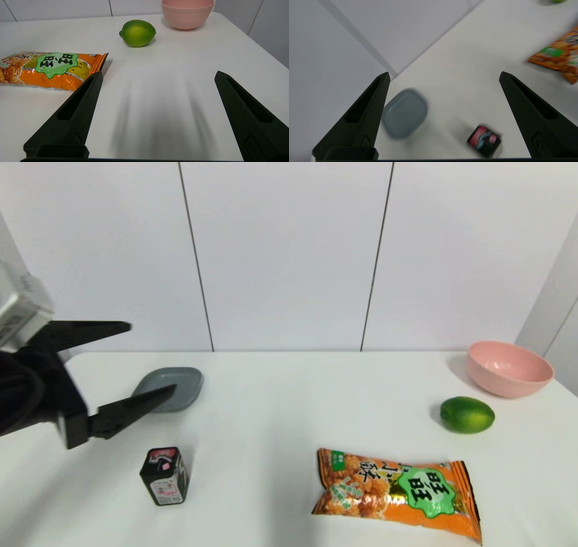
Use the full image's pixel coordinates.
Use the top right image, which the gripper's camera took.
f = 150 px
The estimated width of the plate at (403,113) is 141 mm.
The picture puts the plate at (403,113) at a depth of 425 mm.
